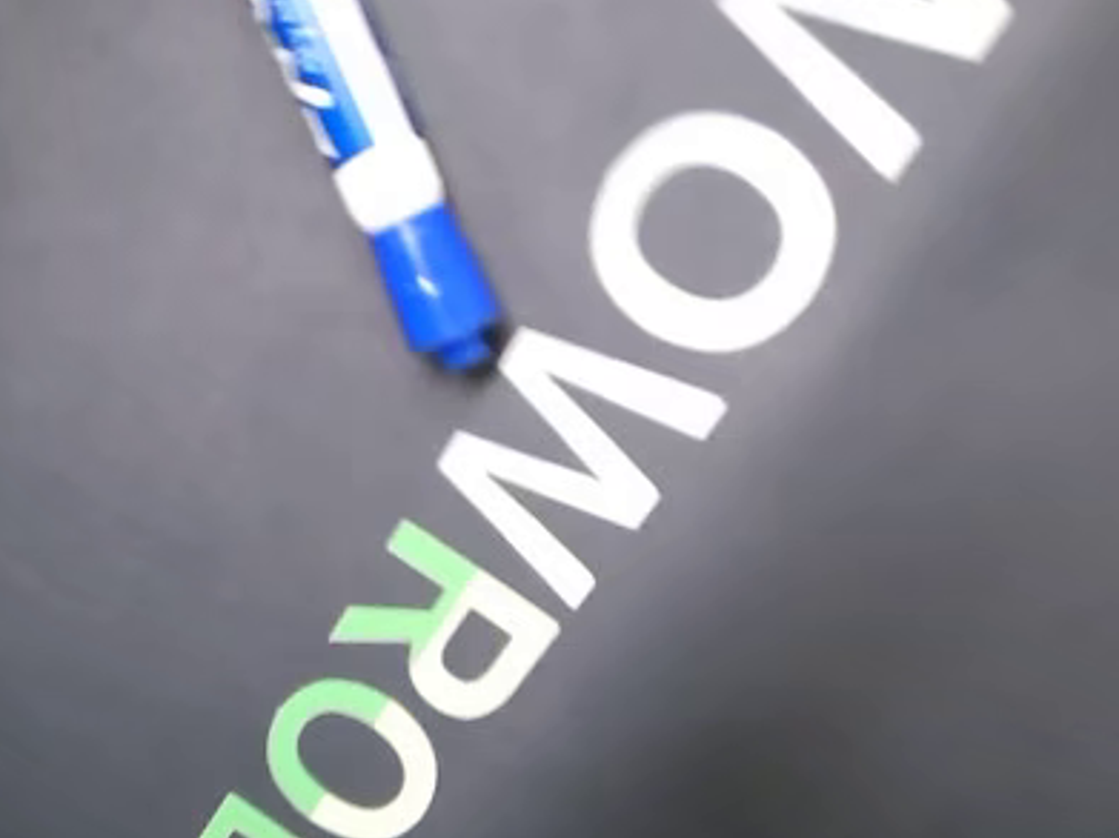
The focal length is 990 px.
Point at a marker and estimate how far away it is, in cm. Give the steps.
Position in the image: (321, 72)
Endpoints: (296, 97), (382, 56)
Size in pixels = √((382 − 296)² + (97 − 56)²) = 95 px
True size ≈ 1.6 cm
Depth = focal length × true size / size in pixels = 990 × 1.6 / 95 = 16.7 cm
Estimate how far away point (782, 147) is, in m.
0.17
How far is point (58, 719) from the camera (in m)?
0.24
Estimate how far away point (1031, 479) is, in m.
0.17
